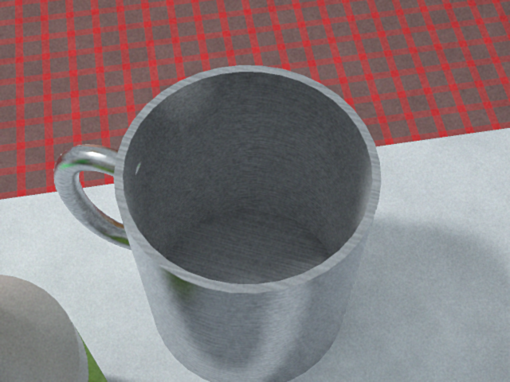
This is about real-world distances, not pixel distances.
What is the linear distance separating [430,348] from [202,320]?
0.13 m

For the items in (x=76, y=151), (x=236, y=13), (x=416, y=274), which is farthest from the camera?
(x=236, y=13)

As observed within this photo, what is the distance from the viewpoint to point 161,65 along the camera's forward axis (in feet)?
4.99

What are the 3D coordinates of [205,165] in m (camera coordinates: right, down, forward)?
(-0.021, -0.011, 0.325)

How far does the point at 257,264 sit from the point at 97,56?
49.64 inches

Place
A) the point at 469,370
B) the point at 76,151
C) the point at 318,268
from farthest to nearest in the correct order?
the point at 469,370 > the point at 76,151 > the point at 318,268

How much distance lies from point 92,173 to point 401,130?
0.59 meters

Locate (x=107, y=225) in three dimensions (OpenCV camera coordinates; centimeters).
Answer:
(-6.5, 1.5, 32.8)

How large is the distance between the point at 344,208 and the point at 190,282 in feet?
0.32

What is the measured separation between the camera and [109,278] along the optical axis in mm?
354

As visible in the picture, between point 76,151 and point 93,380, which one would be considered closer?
point 93,380

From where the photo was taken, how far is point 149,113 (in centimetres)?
26.7

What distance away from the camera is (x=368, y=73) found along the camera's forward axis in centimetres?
151.2

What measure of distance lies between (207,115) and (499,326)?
16.6cm

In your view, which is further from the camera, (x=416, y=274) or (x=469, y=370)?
(x=416, y=274)

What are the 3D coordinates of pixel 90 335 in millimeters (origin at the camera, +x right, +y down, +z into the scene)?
(-75, 66, 339)

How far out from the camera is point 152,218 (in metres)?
0.31

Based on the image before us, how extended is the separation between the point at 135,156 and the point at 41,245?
0.12 m

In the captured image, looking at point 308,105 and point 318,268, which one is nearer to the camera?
point 318,268

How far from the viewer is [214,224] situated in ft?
1.19

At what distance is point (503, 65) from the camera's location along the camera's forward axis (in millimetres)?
1524

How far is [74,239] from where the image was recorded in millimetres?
364

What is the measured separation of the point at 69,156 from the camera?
0.28m
